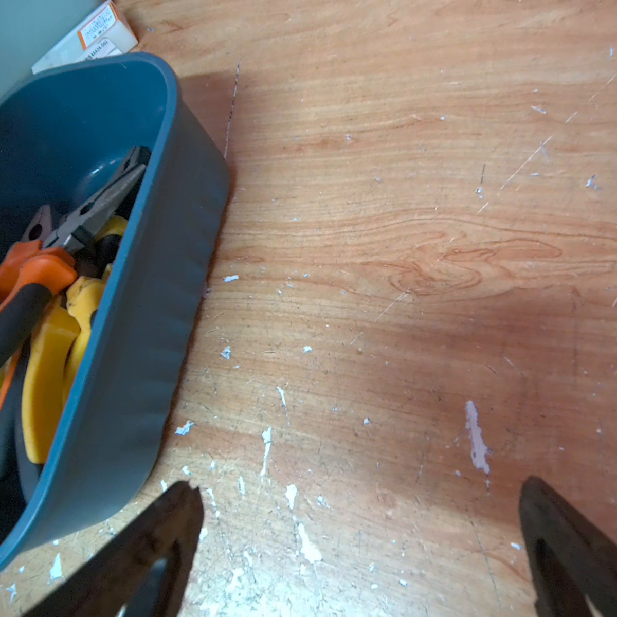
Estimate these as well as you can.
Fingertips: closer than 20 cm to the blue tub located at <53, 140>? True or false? false
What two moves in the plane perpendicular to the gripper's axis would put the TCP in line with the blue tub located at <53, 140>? 22.4 cm left; 7.4 cm up
